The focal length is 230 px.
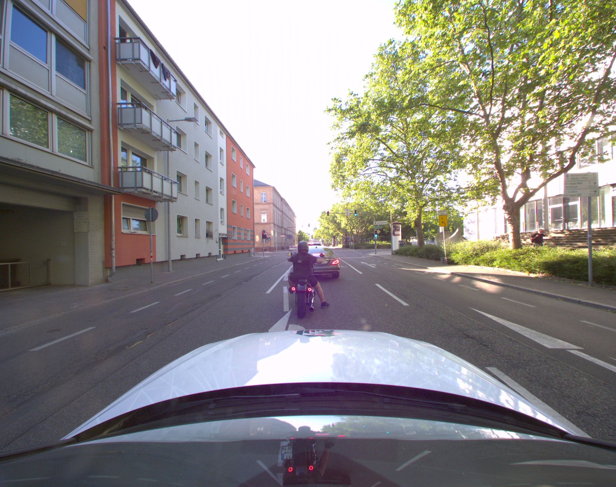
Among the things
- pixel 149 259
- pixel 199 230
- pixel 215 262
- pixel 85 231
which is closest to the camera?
pixel 85 231

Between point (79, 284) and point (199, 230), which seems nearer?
point (79, 284)

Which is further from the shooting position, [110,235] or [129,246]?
[129,246]

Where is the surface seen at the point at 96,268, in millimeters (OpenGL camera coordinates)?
(-8525, -1031, -9098)

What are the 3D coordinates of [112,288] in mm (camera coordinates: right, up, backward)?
(-7477, -1700, -8629)

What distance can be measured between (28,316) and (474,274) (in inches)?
580

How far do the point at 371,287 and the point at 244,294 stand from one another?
418 centimetres

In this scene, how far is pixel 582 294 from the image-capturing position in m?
6.38

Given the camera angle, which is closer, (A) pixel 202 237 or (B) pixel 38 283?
(B) pixel 38 283

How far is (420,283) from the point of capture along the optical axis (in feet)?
28.0

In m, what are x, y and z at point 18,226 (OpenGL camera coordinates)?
(-11.56, 0.61, -9.08)

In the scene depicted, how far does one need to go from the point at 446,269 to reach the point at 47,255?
17.9 metres

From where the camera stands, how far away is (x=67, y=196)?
341 inches

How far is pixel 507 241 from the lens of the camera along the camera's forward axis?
510 inches

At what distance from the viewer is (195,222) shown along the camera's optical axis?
54.2 feet

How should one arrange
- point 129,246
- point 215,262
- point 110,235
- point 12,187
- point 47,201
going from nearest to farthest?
point 12,187 → point 47,201 → point 110,235 → point 129,246 → point 215,262

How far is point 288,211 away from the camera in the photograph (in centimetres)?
7353

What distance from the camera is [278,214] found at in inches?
2202

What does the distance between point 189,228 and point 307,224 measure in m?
37.3

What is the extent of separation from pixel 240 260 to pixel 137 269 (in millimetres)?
11491

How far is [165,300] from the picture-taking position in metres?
6.83

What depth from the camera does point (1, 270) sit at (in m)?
8.45

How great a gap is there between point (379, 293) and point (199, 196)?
15.3 meters
